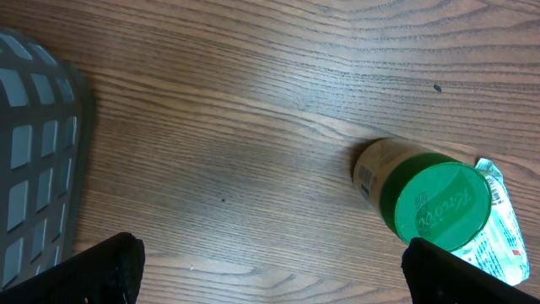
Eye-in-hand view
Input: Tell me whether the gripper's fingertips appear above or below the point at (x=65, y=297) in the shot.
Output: Above.
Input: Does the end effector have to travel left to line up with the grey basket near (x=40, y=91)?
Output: Yes.
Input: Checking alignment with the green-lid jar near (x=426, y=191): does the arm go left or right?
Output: Right.
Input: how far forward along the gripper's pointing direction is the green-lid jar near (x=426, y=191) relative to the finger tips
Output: ~7.6 centimeters.
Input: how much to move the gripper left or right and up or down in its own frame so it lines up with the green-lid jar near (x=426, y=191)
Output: 10.1 centimeters right / 2.7 centimeters down.
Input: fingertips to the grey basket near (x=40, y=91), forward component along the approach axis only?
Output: ~8.2 centimeters.
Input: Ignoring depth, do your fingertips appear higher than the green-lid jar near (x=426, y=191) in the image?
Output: No.
